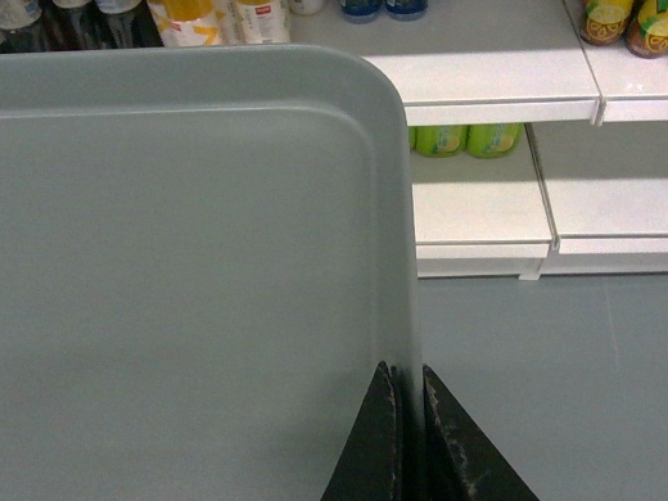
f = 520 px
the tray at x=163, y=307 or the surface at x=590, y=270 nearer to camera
tray at x=163, y=307
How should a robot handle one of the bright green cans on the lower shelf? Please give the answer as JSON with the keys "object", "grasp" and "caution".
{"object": "green can", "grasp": "close the fingers gently around the sides of the can", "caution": "avoid squeezing hard enough to dent it and keep clear of the shelf above"}
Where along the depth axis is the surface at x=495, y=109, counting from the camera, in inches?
28.4
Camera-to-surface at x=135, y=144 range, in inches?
5.9
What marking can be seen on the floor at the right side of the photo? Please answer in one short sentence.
A thin, faint, pale line runs along the floor.
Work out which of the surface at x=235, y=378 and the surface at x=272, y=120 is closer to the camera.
surface at x=235, y=378
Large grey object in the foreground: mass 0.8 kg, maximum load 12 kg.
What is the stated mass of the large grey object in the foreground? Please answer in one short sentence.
Its stated mass is 0.8 kg.
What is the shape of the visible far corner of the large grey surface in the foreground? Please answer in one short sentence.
The corner is smoothly rounded.
